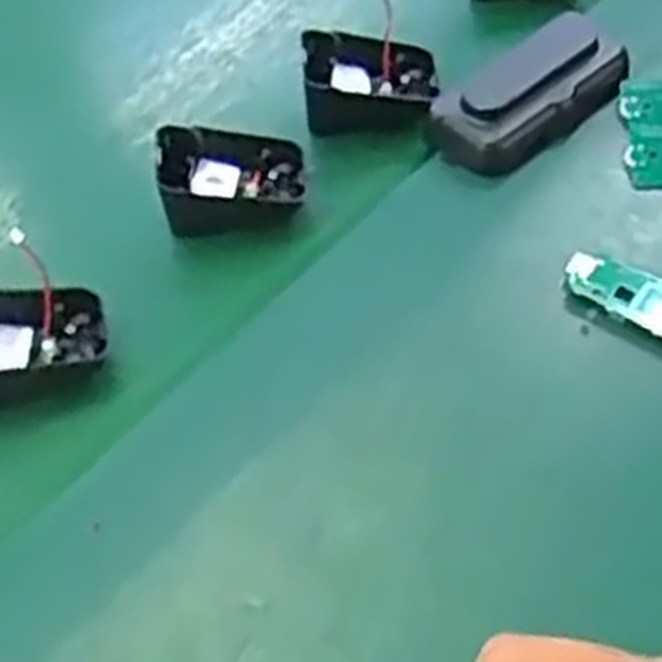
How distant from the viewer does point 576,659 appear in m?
0.280

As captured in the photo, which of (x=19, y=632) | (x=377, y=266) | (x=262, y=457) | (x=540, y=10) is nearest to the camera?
(x=19, y=632)

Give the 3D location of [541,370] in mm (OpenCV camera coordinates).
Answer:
(89, 17, 506)

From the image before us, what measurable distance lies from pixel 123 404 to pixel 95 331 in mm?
35

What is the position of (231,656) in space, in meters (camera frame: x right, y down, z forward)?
(-0.036, 0.117, 0.442)

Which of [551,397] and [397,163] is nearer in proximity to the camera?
[551,397]

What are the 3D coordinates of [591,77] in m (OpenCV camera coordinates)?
(0.128, -0.124, 0.579)

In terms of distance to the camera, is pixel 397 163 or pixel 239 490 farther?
pixel 397 163

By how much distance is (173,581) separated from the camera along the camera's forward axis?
458 mm

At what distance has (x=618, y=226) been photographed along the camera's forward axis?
1.788 feet

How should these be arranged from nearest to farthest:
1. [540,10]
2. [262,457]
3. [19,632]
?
[19,632] → [262,457] → [540,10]

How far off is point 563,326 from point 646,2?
0.863 feet

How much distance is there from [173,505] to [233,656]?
66 millimetres

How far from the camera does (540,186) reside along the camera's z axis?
560 mm

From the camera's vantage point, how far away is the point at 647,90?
58.3 centimetres

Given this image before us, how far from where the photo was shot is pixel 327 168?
589 mm

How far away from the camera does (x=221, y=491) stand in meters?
0.484

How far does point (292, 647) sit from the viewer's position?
0.445 meters

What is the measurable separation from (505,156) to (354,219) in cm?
7.8

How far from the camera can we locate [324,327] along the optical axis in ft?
1.741

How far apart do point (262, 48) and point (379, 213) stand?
14.7cm

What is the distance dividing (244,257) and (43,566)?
17.6 cm

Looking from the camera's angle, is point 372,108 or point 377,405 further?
point 372,108
